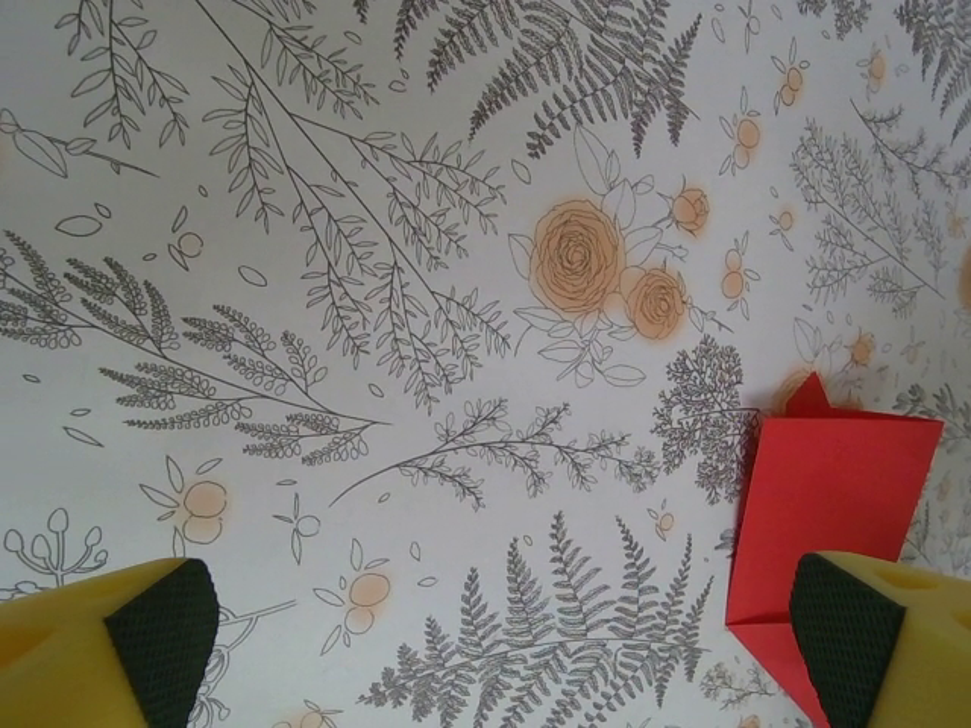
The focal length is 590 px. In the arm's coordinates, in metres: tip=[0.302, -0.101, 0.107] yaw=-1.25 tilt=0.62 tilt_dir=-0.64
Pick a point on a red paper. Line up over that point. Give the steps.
Red paper: at (838, 473)
Where the gripper would land: (339, 452)
Offset right in the image ≈ 0.223 m
Offset up in the image ≈ -0.038 m
Image right, in the arm's axes = (cos(yaw), sin(yaw)) = (cos(-1.25), sin(-1.25)) = (0.315, -0.949)
Image up, in the arm's axes = (-sin(yaw), cos(yaw)) = (0.949, 0.315)
Move = offset right × image right + offset up × image up = 0.223 × (0.315, -0.949) + (-0.038) × (0.949, 0.315) = (0.034, -0.224) m
Target = tip + move = (0.302, -0.101) + (0.034, -0.224) = (0.336, -0.325) m
Length of the move = √(0.034² + (-0.224)²) = 0.227 m
Lined up before moving (within 0.02 m)? 0.227 ≥ 0.02, so no
